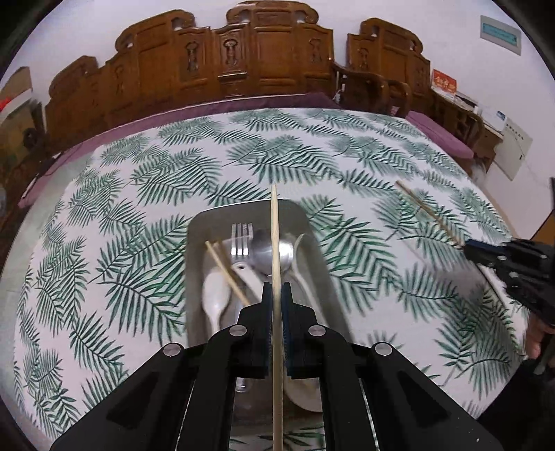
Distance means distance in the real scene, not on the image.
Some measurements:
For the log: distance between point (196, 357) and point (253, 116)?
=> ~591 mm
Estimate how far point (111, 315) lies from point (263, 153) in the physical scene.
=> ~367 mm
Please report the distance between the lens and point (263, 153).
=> ~387 mm
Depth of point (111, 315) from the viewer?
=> ~188 mm
